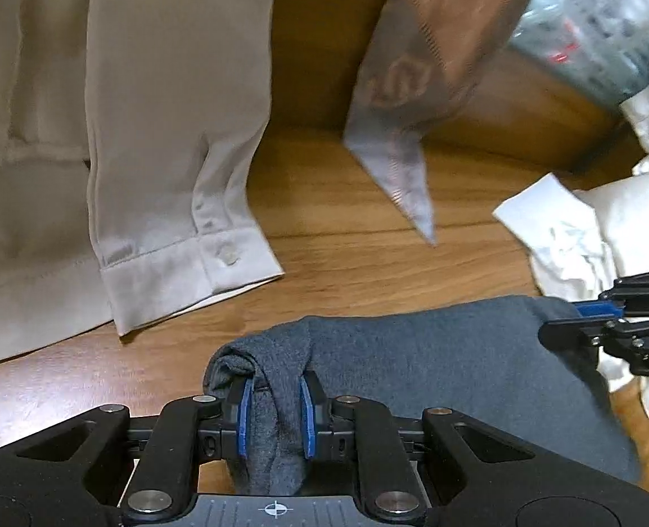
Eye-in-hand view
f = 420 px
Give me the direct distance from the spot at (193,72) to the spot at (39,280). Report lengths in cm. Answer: 12.4 cm or so.
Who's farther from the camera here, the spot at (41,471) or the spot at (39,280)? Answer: The spot at (39,280) is further away.
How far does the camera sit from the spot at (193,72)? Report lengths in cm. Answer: Close to 17.4 cm.
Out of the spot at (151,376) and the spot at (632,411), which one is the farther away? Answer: The spot at (632,411) is the farther one.
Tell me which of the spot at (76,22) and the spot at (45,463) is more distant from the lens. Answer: The spot at (76,22), I'd say.
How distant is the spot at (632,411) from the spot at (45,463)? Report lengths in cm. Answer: Straight line: 50.9 cm.
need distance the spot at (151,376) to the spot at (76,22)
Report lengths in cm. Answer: Estimated: 16.1 cm.
